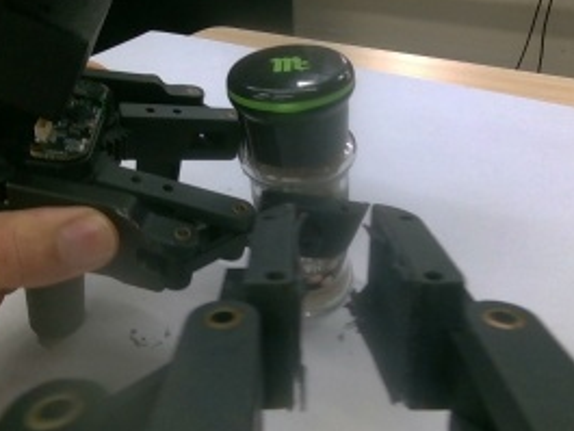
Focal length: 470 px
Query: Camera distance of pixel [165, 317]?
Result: About 21.5 cm.
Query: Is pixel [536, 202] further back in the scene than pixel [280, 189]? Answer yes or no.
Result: Yes.
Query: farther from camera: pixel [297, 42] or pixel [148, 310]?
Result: Pixel [297, 42].
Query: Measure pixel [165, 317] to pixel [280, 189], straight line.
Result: About 9.2 cm.
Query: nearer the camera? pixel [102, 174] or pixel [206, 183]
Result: Pixel [102, 174].
